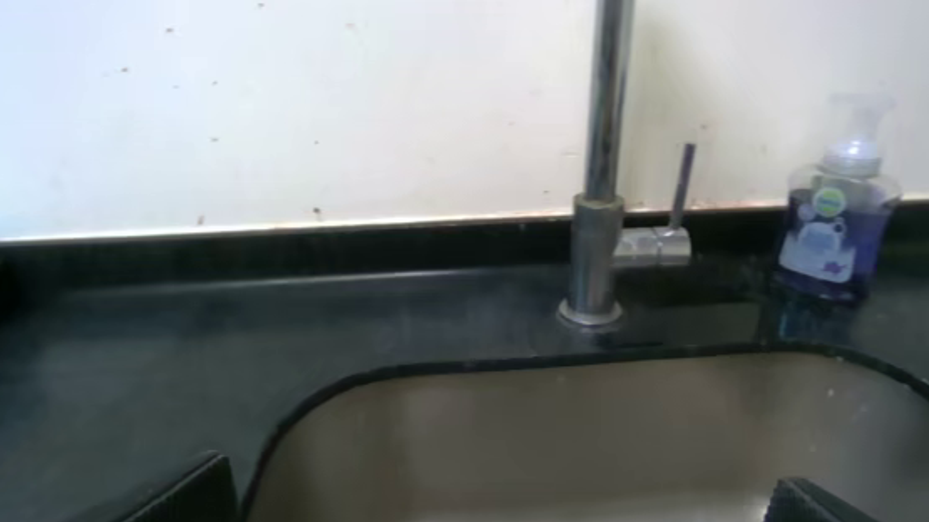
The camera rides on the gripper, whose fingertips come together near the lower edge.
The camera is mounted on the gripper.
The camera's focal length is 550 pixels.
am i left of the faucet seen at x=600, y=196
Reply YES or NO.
YES

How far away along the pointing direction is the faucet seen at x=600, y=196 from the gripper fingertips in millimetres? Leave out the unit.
319

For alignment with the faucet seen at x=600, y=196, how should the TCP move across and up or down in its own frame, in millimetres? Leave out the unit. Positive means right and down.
[66, 44]

